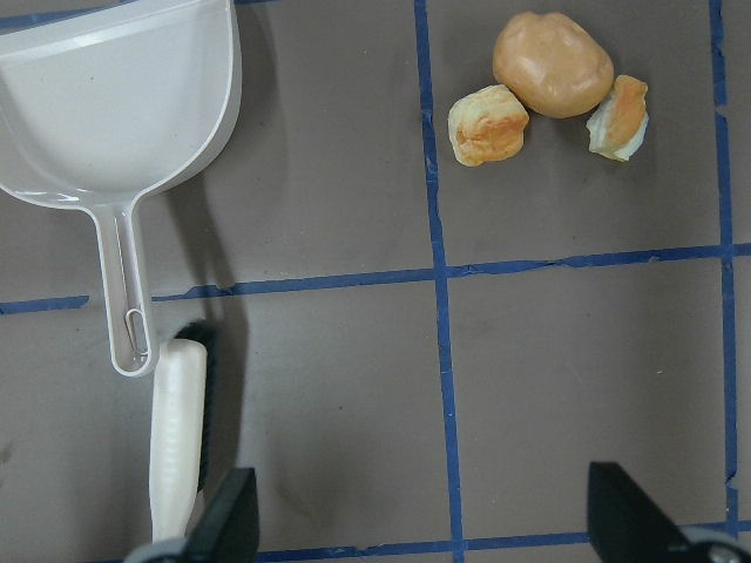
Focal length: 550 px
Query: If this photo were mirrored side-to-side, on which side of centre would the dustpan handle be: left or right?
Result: Right.
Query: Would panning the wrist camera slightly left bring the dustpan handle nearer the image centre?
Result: Yes.
